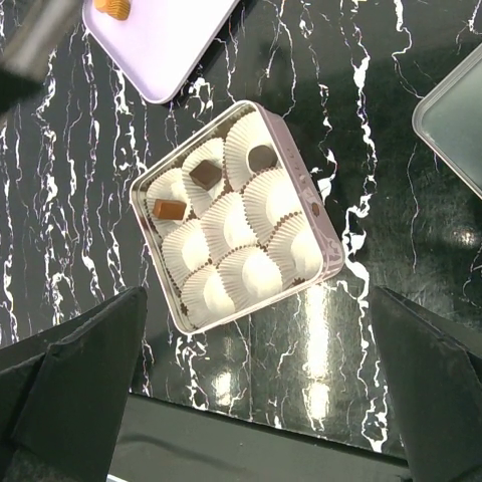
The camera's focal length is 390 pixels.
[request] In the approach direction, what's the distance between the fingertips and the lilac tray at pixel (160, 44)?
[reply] 418 millimetres
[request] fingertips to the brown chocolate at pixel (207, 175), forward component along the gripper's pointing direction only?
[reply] 254 millimetres
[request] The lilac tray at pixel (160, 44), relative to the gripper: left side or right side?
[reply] Left
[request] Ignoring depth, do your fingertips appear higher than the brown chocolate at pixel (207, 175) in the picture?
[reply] No
